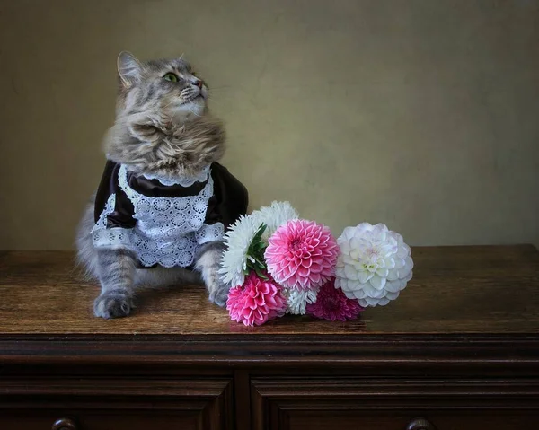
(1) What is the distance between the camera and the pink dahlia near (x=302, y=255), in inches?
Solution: Its depth is about 53.4 inches.
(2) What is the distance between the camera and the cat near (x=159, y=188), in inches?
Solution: Its depth is about 56.6 inches.
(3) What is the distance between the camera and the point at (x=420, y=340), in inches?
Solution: Its depth is about 52.2 inches.
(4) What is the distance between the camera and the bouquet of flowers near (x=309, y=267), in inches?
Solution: Its depth is about 53.5 inches.
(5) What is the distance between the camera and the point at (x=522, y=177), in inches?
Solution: Its depth is about 72.1 inches.
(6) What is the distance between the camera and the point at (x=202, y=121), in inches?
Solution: Its depth is about 58.5 inches.
